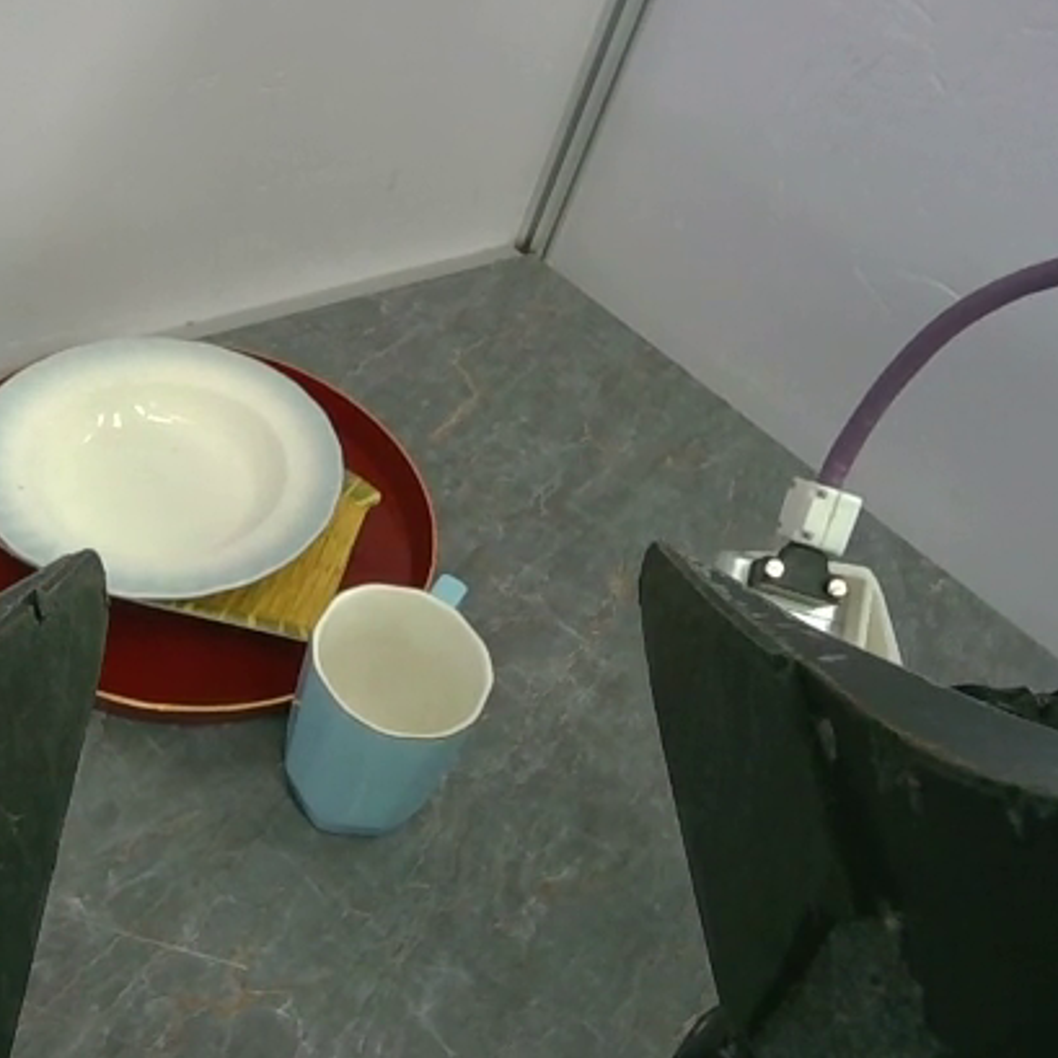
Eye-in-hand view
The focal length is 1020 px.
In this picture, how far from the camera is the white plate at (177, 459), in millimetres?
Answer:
614 mm
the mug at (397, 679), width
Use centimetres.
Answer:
7.4 cm
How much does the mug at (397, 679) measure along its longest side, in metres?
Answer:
0.117 m
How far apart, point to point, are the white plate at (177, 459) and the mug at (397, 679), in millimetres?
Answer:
235 mm
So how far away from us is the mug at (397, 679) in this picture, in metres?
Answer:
0.443 m
